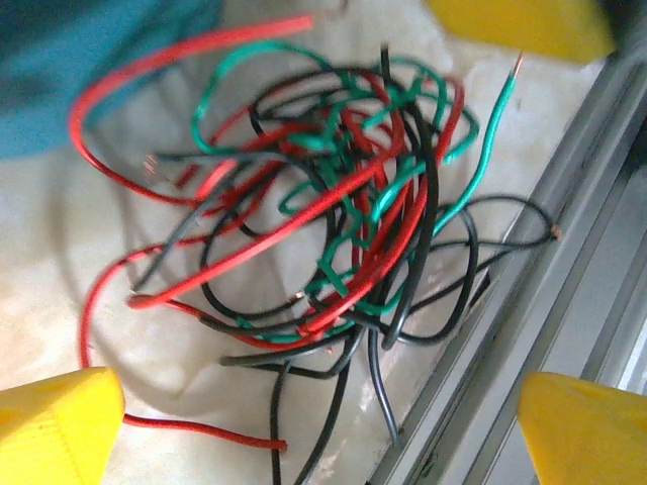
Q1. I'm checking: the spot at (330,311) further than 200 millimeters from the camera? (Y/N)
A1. N

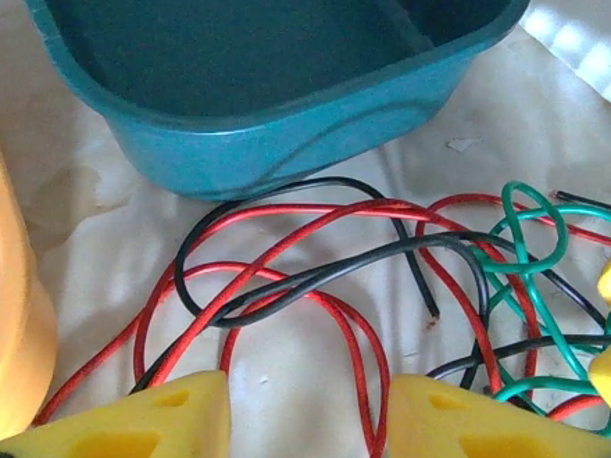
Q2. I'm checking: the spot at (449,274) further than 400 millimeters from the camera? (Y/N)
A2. N

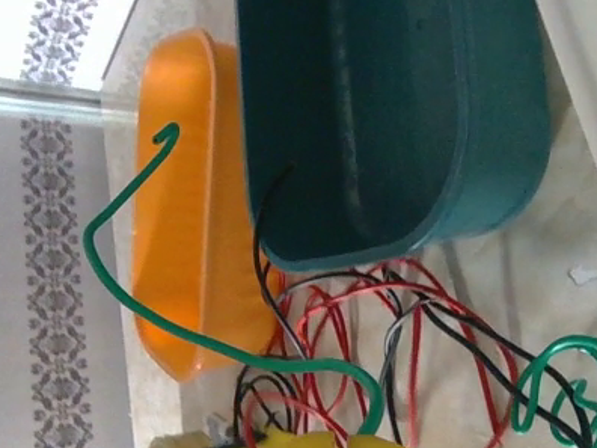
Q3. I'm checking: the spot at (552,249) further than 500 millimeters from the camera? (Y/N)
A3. N

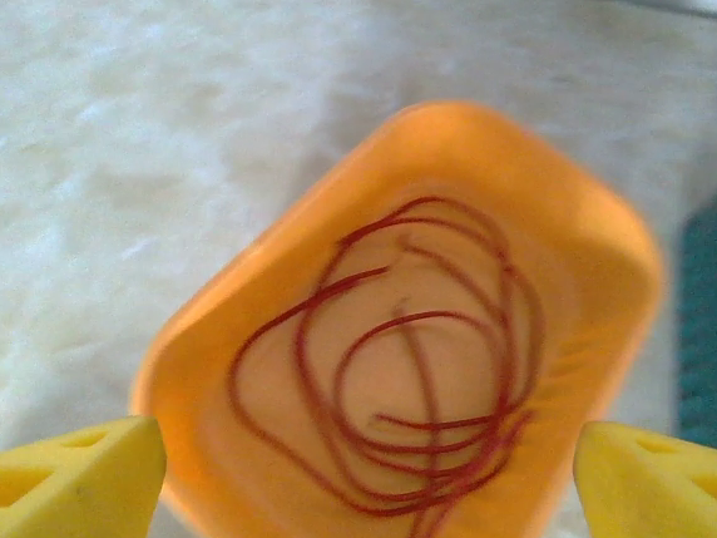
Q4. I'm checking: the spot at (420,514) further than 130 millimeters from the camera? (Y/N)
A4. Y

